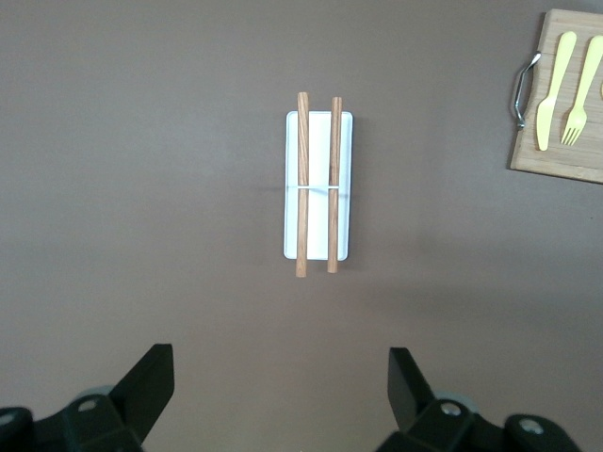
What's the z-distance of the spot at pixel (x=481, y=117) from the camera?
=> 57.8 centimetres
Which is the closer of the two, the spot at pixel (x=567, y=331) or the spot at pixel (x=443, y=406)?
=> the spot at pixel (x=443, y=406)
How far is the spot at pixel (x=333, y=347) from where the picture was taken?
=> 63.3 centimetres
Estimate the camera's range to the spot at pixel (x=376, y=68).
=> 58.1 centimetres
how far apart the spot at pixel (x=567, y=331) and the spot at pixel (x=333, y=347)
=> 39.3 centimetres
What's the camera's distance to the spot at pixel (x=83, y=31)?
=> 60.0 centimetres
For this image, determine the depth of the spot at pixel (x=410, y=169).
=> 59.4 centimetres
